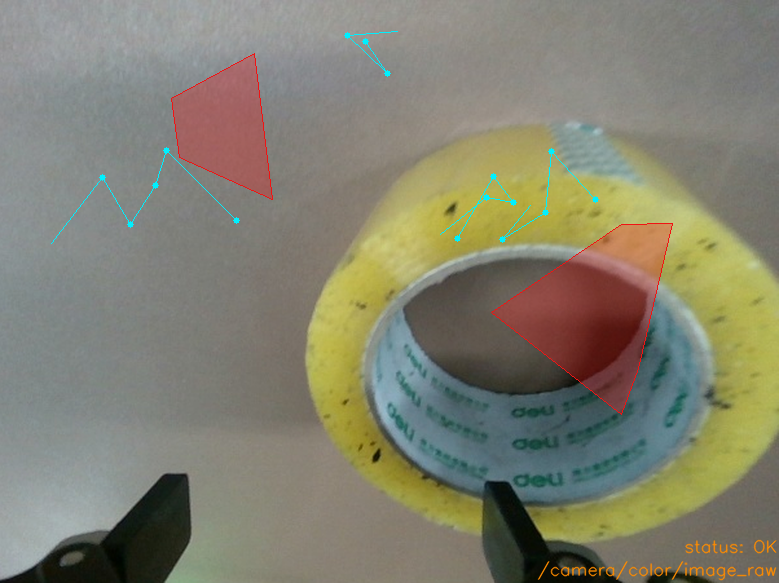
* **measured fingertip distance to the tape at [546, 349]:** 3.4 inches.
